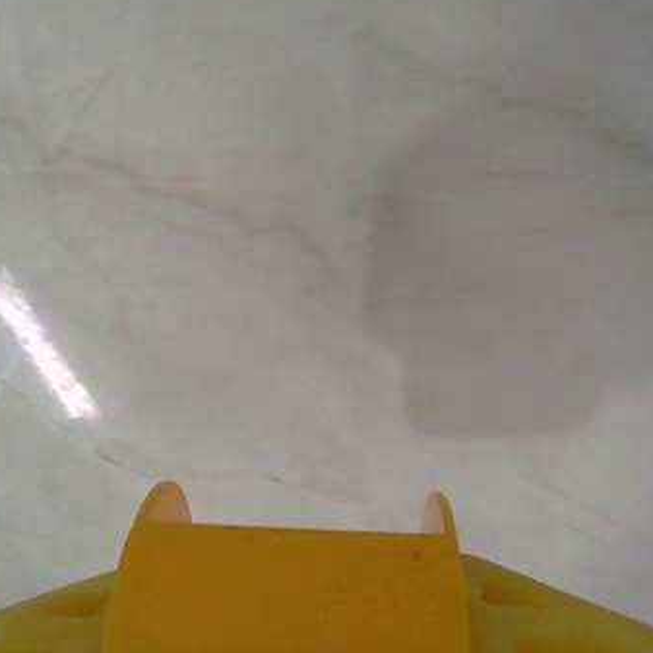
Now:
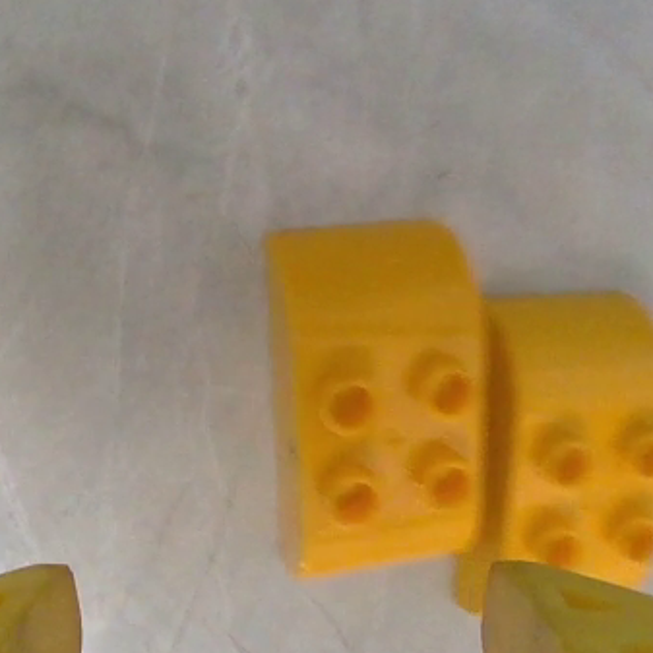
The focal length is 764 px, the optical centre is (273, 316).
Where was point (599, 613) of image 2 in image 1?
on the gripper
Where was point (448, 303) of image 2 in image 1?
out of view
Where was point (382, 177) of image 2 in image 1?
out of view
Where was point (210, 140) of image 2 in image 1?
out of view
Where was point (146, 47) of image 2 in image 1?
out of view
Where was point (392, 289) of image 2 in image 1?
out of view
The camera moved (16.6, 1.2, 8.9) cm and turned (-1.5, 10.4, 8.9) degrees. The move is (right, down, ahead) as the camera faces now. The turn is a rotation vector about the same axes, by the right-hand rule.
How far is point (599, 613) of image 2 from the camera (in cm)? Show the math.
In image 1: it moves with the camera, so can't triangulate
Depth ≈ 7.5 cm
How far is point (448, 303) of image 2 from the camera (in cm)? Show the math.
In image 1: out of view, so can't triangulate
Depth ≈ 12.1 cm
